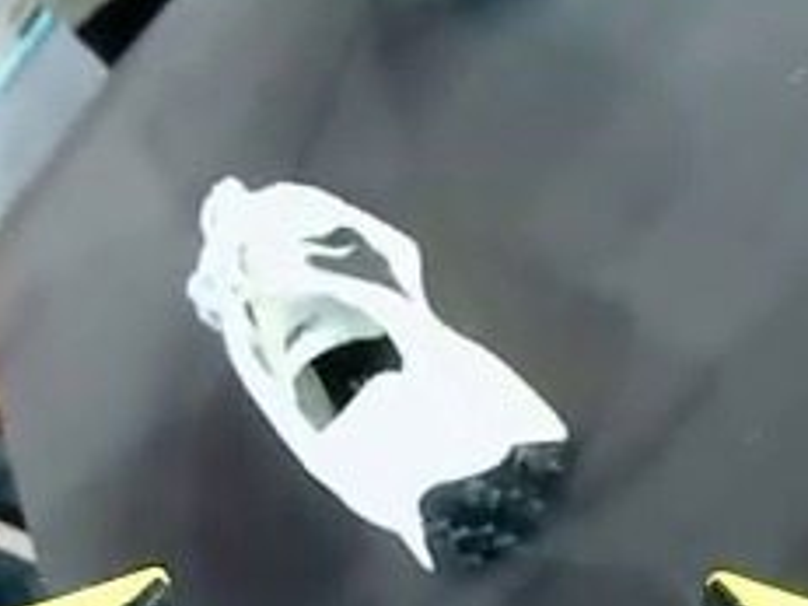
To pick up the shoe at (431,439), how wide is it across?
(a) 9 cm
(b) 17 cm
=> a
